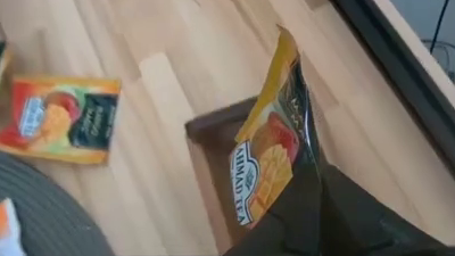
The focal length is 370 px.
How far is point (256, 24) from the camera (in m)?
0.287
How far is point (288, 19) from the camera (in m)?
0.287
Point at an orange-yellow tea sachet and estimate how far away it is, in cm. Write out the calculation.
Position in the image: (65, 106)
Opposite edges: (12, 110), (113, 124)
Size in the image = √((113 - 12)² + (124 - 110)²) = 102 px
Actual size ≈ 7.3 cm
Distance = focal length × actual size / size in the image = 370 × 7.3 / 102 = 26.5 cm
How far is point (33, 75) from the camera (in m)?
0.275
